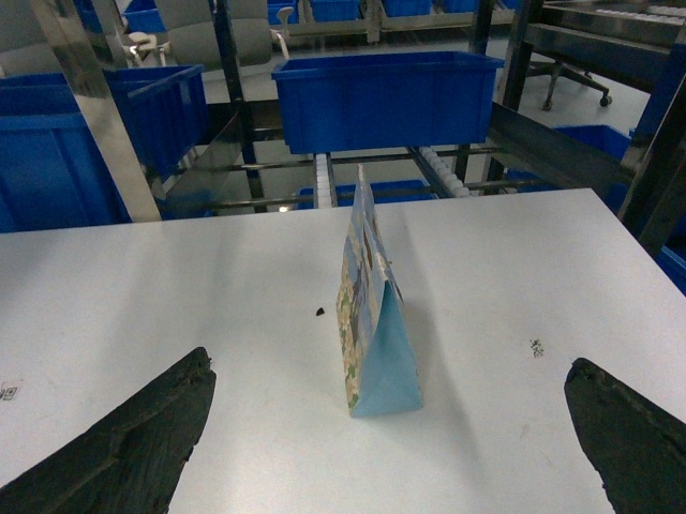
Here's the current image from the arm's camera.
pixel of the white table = 162,290
